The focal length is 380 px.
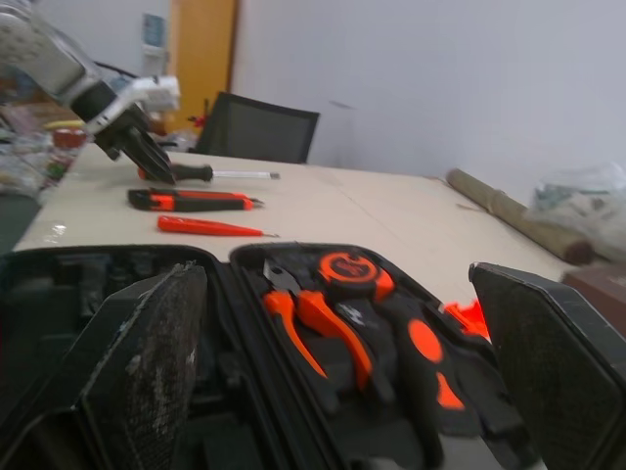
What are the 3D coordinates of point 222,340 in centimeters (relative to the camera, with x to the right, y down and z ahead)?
(-5.1, 5.9, 21.5)

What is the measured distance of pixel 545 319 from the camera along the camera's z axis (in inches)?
2.69

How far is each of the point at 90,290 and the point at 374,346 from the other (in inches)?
7.09

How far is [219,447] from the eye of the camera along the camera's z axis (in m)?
0.16

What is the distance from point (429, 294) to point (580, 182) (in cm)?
37.7

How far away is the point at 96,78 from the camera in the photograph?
40.3 cm

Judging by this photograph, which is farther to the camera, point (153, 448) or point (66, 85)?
point (66, 85)

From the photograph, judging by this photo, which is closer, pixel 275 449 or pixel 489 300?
pixel 489 300

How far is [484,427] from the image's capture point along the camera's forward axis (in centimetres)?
18.9

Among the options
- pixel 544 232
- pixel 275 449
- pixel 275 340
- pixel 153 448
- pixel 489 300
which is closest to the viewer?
pixel 153 448

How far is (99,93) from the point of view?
15.93 inches

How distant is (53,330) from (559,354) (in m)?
0.24

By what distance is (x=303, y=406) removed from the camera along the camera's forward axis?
178mm

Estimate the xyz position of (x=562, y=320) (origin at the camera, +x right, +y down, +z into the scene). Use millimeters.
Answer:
(43, 14, 64)

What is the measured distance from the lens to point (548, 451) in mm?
68

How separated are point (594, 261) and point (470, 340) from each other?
15.19 inches

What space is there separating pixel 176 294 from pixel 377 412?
0.494 feet

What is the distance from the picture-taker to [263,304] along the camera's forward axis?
0.786ft

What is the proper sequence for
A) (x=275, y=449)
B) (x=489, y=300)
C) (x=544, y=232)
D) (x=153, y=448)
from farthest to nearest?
(x=544, y=232) → (x=275, y=449) → (x=489, y=300) → (x=153, y=448)

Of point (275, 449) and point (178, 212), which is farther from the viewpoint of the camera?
point (178, 212)

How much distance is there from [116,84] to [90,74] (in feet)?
0.10

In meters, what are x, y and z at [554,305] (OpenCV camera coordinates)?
(0.042, 0.012, 0.067)

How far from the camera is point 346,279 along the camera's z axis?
0.947 feet
